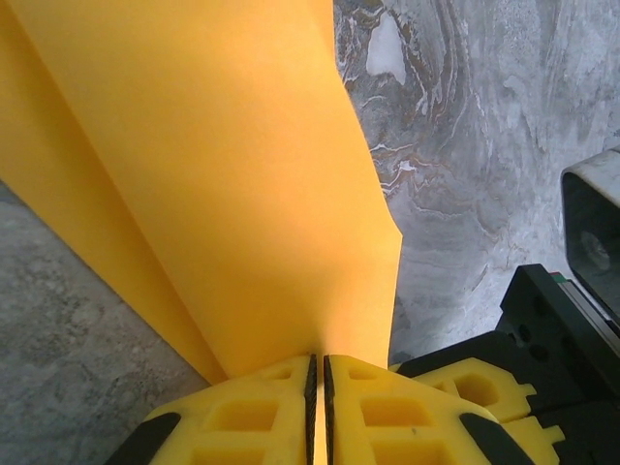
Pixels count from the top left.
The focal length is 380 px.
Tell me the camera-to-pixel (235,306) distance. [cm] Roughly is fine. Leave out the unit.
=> 8
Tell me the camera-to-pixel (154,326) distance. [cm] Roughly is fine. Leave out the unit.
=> 7
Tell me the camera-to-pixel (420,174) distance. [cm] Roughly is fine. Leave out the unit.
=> 14
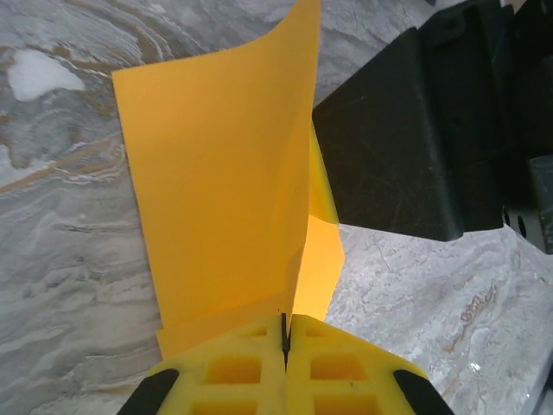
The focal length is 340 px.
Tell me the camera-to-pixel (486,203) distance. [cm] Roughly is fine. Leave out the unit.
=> 9
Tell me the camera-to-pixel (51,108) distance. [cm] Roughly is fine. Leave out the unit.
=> 12
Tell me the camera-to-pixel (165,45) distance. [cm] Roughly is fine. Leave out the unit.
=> 14
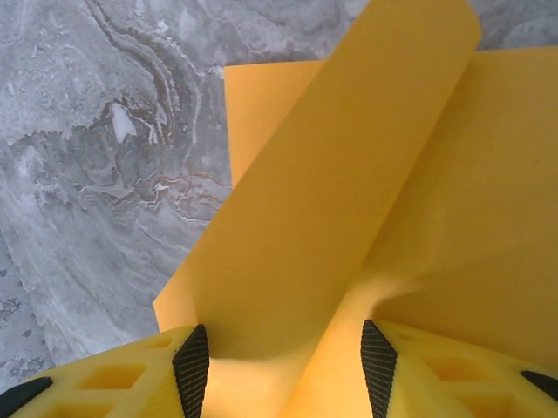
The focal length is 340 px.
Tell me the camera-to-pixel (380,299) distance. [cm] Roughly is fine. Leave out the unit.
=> 8
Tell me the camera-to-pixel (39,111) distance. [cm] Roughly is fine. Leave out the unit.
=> 23
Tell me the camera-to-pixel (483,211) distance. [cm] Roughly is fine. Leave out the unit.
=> 6
